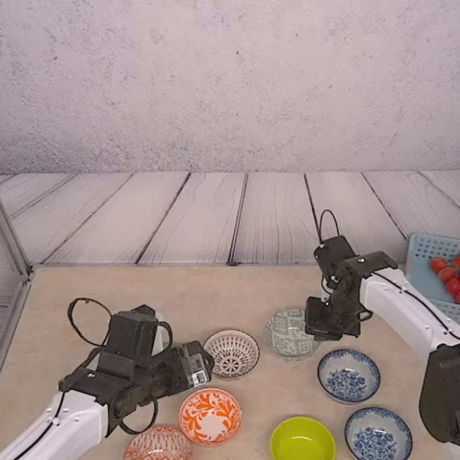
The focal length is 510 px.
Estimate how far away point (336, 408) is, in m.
0.977
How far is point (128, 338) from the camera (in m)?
0.662
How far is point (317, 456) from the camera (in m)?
0.914
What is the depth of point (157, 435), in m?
0.908
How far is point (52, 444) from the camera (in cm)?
52.0
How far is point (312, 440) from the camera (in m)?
0.916
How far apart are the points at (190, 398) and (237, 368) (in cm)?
13.3
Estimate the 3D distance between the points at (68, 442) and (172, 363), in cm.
25.5
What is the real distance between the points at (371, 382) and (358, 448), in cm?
13.5
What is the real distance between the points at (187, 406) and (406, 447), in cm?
39.4
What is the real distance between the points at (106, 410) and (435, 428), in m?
0.407
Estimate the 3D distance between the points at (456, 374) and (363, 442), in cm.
36.4
